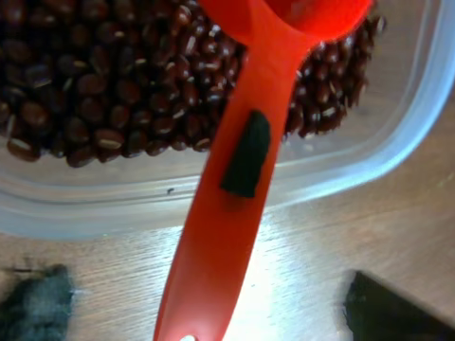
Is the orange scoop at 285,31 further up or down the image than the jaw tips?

The orange scoop at 285,31 is further up in the image.

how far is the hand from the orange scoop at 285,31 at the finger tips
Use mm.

The orange scoop at 285,31 is 73 mm away.

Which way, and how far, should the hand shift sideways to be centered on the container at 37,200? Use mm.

Should be 38 mm to the left.

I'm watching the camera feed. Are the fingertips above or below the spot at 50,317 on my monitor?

The fingertips appear above the spot at 50,317 in the picture.

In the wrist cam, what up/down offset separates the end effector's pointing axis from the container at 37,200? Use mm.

Around 37 mm up, I think.

